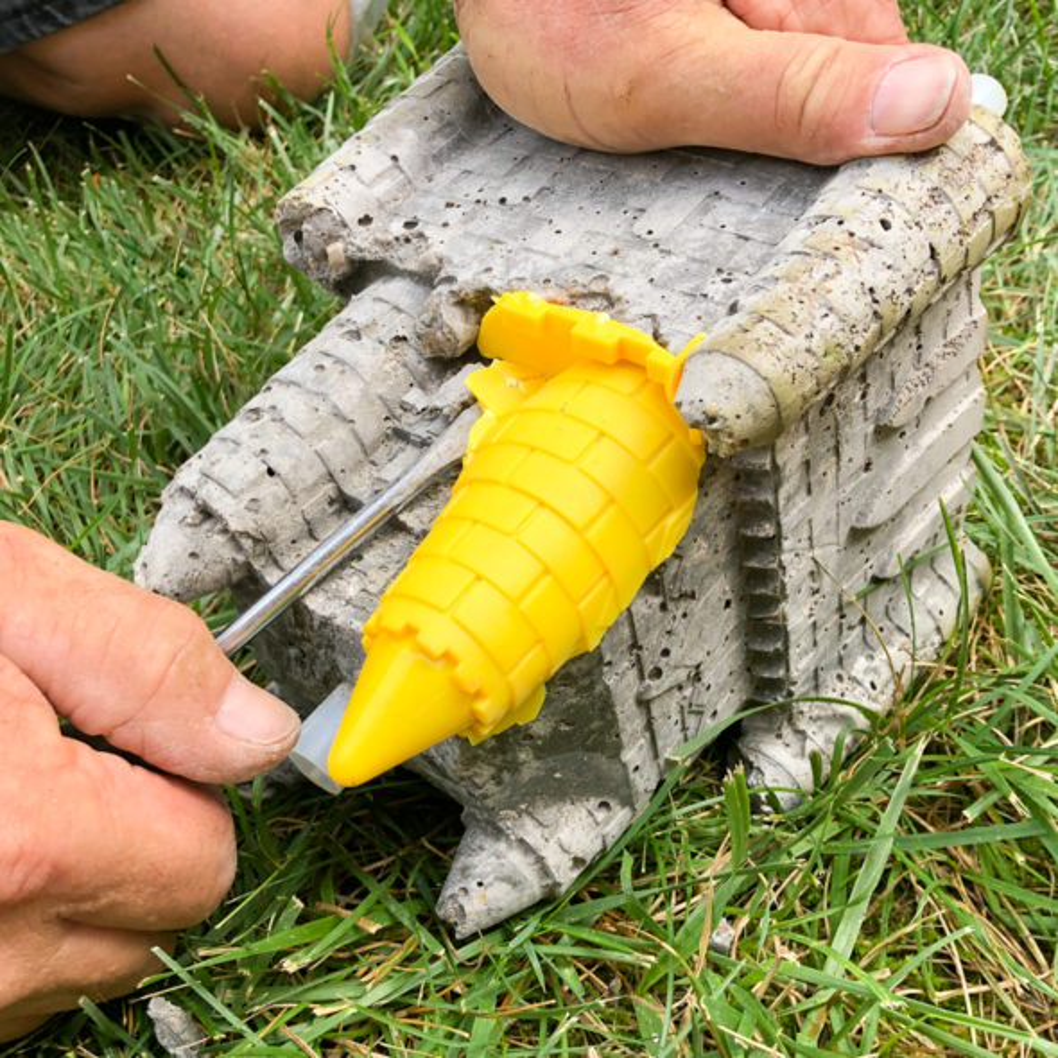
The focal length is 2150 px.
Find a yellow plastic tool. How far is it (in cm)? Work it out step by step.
Position in the image: (526, 533)
Edge pixels: (357, 784), (641, 332)
Span in pixels = sqrt((641 - 357)^2 + (784 - 332)^2) = 534 px
True span ≈ 11.0 cm
Depth = focal length * true span / span in pixels = 2150 * 11.0 / 534 = 44.3 cm
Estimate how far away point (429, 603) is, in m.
0.437
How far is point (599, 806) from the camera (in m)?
0.497
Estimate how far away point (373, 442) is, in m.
0.503
